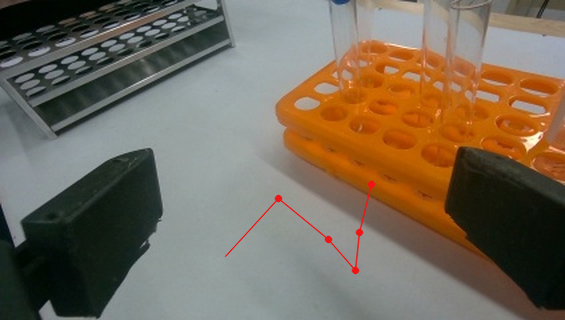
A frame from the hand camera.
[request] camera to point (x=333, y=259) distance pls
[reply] 0.17 m or so.
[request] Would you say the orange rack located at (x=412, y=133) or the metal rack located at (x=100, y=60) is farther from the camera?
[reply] The metal rack sits farther back.
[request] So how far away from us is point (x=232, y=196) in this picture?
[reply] Roughly 0.21 m.
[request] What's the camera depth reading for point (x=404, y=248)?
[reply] 0.17 m.
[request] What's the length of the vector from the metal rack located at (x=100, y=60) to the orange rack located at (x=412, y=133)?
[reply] Best guess: 0.32 m.
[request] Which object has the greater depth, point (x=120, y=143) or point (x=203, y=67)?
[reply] That would be point (x=203, y=67).
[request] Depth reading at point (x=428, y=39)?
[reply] It's about 0.15 m away.
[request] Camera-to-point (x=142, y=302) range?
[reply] Close to 0.16 m.
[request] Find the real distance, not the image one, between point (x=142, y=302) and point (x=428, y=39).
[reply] The distance is about 0.21 m.
